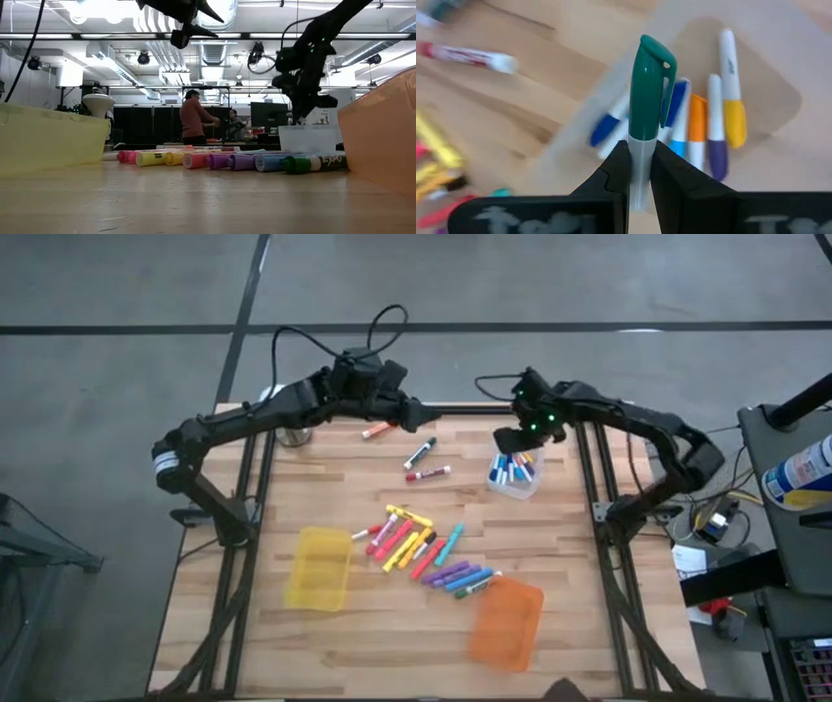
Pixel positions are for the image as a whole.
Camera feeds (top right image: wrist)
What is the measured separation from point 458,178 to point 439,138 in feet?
0.188

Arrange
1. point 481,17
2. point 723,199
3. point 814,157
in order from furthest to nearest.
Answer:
1. point 481,17
2. point 814,157
3. point 723,199

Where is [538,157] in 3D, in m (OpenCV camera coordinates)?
(-0.094, 0.046, 0.236)

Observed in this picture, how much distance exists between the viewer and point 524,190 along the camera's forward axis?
0.254m

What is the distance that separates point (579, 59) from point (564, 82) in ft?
0.090

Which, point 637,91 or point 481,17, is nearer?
point 637,91

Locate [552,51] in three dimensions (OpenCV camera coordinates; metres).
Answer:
(-0.067, -0.063, 0.203)

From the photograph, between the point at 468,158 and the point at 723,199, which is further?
the point at 468,158

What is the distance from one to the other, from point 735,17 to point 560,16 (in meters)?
0.147

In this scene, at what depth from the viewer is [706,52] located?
0.164 meters

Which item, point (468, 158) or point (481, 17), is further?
point (468, 158)

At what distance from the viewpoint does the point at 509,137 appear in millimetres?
242

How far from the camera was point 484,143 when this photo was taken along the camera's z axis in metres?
0.256

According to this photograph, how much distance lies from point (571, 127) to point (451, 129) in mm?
174

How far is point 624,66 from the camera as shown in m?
0.186

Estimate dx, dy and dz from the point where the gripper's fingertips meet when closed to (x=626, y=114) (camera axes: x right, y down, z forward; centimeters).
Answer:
(-0.7, -2.0, 7.6)

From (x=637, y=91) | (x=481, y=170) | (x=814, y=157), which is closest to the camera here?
(x=637, y=91)

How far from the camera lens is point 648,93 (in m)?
0.079

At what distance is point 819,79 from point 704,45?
0.268 feet

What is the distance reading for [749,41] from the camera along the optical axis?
15.4 cm

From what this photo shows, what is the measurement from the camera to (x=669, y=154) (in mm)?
87

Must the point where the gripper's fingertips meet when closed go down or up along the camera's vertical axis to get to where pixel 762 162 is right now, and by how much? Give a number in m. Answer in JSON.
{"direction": "down", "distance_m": 0.019}

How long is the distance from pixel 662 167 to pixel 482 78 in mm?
240

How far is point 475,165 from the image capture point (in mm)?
269

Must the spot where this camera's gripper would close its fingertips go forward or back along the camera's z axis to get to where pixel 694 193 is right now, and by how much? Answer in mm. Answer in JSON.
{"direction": "back", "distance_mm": 51}

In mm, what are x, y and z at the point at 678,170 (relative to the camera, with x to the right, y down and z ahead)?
(19, 19, 73)

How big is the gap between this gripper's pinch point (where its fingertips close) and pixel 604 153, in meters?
0.097
